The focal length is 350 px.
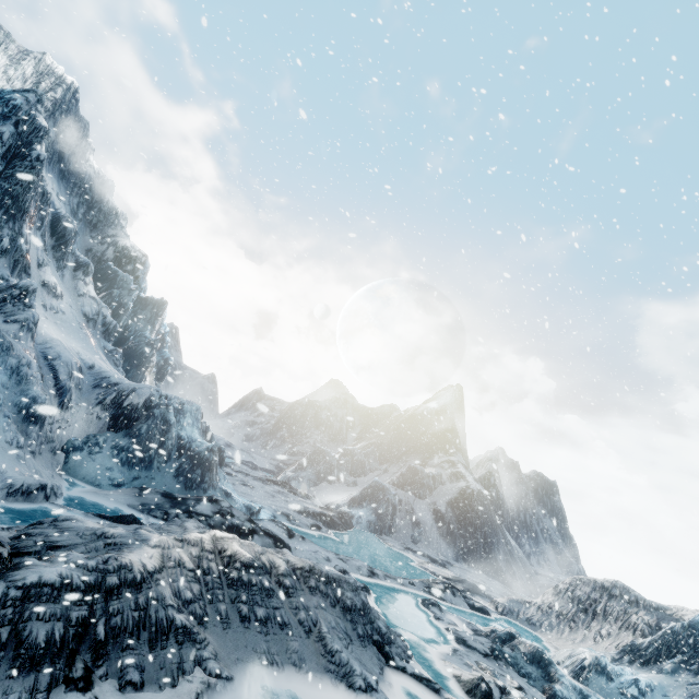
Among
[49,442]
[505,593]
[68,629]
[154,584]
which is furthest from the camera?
[505,593]

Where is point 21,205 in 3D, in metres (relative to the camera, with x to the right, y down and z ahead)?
(-20.66, -9.04, 22.00)

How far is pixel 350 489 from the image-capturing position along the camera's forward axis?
53.5 m

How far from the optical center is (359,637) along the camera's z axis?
416 inches

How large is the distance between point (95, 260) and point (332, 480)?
43123mm

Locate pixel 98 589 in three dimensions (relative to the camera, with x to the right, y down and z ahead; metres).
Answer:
(-4.73, 4.53, 6.60)

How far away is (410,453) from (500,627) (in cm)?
4565

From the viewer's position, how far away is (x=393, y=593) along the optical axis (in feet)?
64.8

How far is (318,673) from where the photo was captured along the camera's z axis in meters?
8.65

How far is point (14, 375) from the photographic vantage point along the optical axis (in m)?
14.4

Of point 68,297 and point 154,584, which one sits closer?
point 154,584

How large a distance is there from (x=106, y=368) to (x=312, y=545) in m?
17.3

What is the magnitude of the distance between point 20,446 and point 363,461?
5518cm

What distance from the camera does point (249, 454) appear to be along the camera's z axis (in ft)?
246

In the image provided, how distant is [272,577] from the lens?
428 inches

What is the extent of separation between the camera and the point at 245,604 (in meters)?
9.23

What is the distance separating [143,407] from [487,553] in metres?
45.4

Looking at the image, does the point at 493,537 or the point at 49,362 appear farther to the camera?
the point at 493,537

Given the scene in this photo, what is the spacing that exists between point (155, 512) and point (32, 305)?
12504 mm

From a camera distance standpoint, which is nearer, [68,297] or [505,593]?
[68,297]

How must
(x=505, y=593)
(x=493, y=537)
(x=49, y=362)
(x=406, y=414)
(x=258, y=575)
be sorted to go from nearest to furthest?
(x=258, y=575) → (x=49, y=362) → (x=505, y=593) → (x=493, y=537) → (x=406, y=414)

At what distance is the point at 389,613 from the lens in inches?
647

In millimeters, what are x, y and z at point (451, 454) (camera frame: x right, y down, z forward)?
(18992, 19602, 65000)
